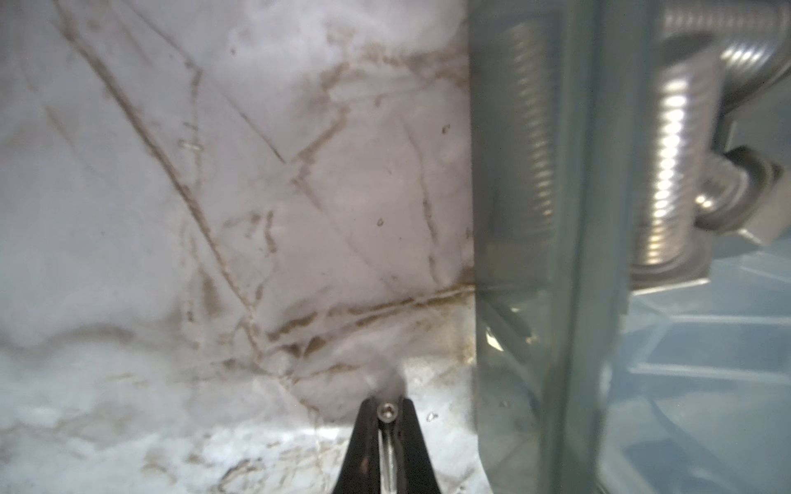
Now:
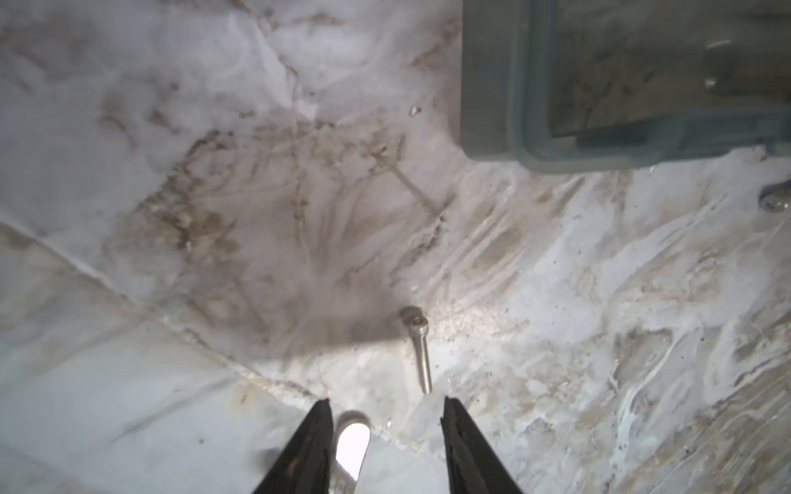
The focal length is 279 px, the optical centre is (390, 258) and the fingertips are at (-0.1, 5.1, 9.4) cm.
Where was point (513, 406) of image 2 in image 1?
out of view
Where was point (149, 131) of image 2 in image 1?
[187, 469]
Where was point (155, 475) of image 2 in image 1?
out of view
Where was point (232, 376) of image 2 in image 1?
out of view
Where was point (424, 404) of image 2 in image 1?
out of view
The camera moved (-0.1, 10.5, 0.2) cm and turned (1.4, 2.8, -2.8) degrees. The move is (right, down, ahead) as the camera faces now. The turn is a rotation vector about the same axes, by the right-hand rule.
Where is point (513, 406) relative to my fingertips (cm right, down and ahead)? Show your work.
In image 1: out of view, so can't triangulate
Depth ≈ 14.0 cm
Right of the camera ≈ 6.2 cm
Down from the camera ≈ 6.9 cm
Offset = (right, down, depth) − fingertips = (6.2, 6.9, 14.0) − (-0.1, 5.1, 9.4) = (6.3, 1.8, 4.6) cm
Between the fingers? no
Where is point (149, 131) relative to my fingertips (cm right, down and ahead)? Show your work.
In image 1: (187, 469)
Lens distortion: small
Without the rotation = (187, 469) rotated by (-1.4, -2.8, 2.8) degrees = (150, 477)
Parallax in y = 477 − 131 = 346 px
Pixels from centre = 477 − 258 = 219 px
Depth = (focal length × move down − pixels from centre × move ahead) ÷ parallax = (279 × 10.5 − 219 × 0.2) ÷ 346 = (2929.5 − 43.8) ÷ 346 = 2885.7 ÷ 346 = 8.3 cm
Right of the camera ≈ -7.2 cm
Down from the camera ≈ -3.6 cm
Offset = (right, down, depth) − fingertips = (-7.2, -3.6, 8.3) − (-0.1, 5.1, 9.4) = (-7.1, -8.7, -1.1) cm
Between the fingers? no
